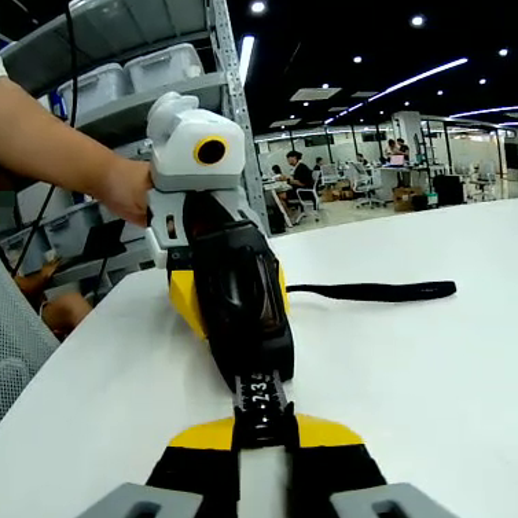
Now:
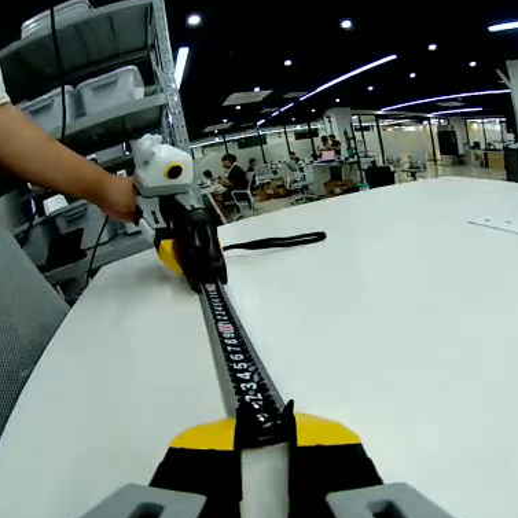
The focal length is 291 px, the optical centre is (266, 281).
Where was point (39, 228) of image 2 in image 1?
[80, 215]
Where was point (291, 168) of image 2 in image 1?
[359, 170]
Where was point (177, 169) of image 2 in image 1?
[217, 147]
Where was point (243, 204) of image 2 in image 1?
[308, 203]
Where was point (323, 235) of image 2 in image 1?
[455, 285]
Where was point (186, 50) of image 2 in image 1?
[251, 39]
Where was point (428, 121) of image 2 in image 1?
[495, 132]
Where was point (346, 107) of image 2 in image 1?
[415, 112]
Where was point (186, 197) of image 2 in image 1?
[233, 196]
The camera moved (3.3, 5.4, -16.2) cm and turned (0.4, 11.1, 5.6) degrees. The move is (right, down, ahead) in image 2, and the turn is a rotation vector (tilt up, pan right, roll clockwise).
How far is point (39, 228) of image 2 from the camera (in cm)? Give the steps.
In image 1: (80, 215)
Lens distortion: too large to triangulate
Depth by eye ≈ 108.1 cm
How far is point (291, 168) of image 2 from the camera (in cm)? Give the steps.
In image 1: (359, 170)
Lens distortion: too large to triangulate
Depth by eye ≈ 528.2 cm
